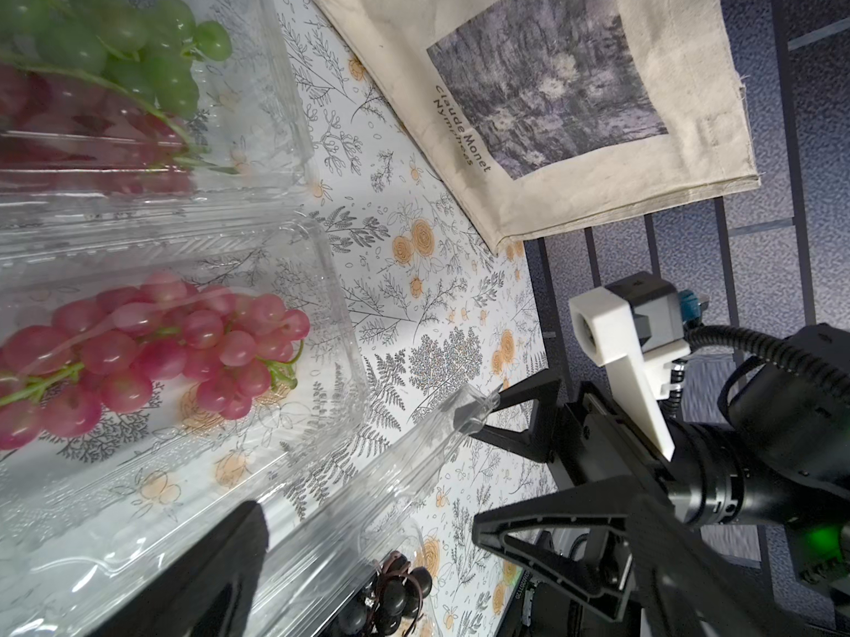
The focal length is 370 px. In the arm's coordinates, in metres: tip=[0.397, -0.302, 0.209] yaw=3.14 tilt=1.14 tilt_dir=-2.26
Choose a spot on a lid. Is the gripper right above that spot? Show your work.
Lid: at (394, 468)
Spot straight below the gripper: (161, 472)
Error right in the image ~ 0.175 m
Error up in the image ~ -0.010 m
Image right, in the arm's axes = (cos(yaw), sin(yaw)) = (cos(3.14), sin(3.14)) = (-1.000, 0.002)
Image up, in the arm's axes = (-sin(yaw), cos(yaw)) = (-0.002, -1.000)
Move = error right * image right + error up * image up = 0.175 * (-1.000, 0.002) + (-0.010) * (-0.002, -1.000) = (-0.175, 0.010) m
Goal = tip + move = (0.397, -0.302) + (-0.175, 0.010) = (0.222, -0.292) m
Length of the move = sqrt((-0.175)**2 + 0.010**2) = 0.175 m
Lined up (within 0.02 m)? 0.175 >= 0.02, so no
